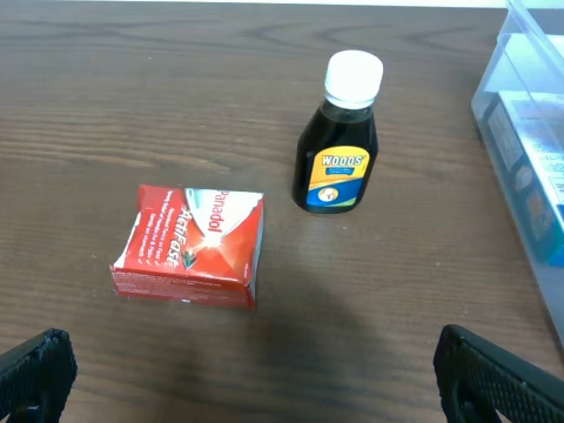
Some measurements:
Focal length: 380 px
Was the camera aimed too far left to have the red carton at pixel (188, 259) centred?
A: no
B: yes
A

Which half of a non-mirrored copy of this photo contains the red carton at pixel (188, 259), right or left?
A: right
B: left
B

